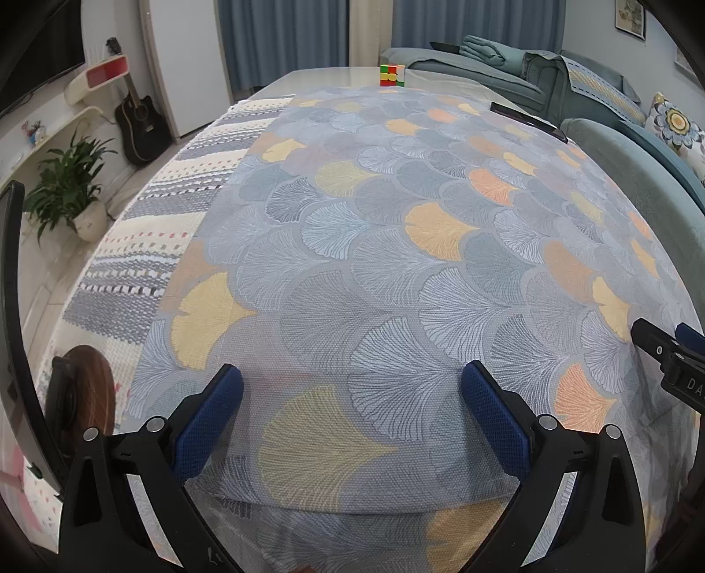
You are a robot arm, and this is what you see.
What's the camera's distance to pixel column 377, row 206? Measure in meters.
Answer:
Looks like 0.180 meters.
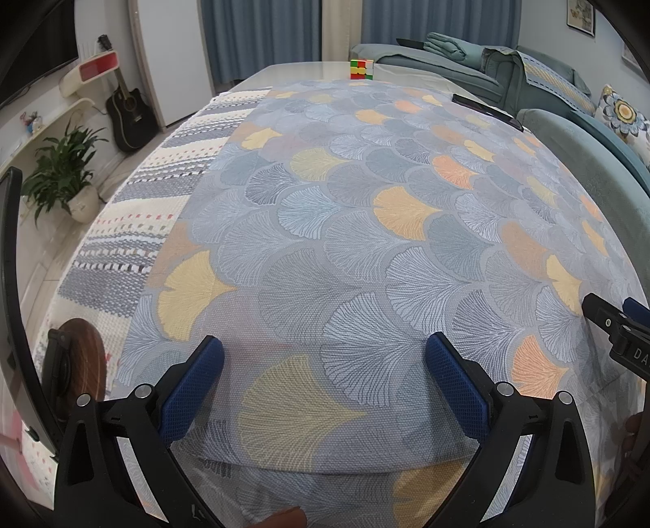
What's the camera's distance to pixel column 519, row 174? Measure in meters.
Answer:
Looks like 0.214 meters.
